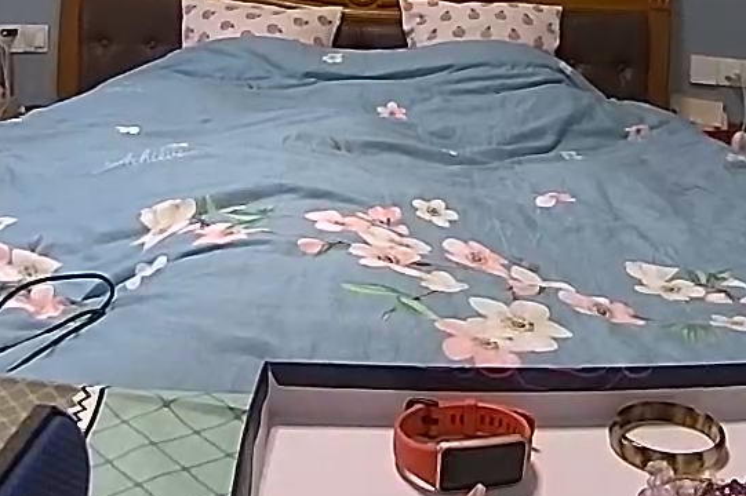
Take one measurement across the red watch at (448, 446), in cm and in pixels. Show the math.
Actual size ≈ 6.2 cm
Edge pixels: (393, 446), (530, 446)
Apparent size = 530 - 393 = 137 px
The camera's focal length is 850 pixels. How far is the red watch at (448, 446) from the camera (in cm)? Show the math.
Depth = focal length · actual size / apparent size = 850 · 6.2 / 137 = 38.5 cm
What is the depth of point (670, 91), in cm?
256.3
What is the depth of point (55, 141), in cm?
138.0
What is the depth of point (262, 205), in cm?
97.8
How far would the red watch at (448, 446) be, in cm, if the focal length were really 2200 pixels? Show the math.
Depth = focal length · actual size / apparent size = 2200 · 6.2 / 137 = 99.6 cm
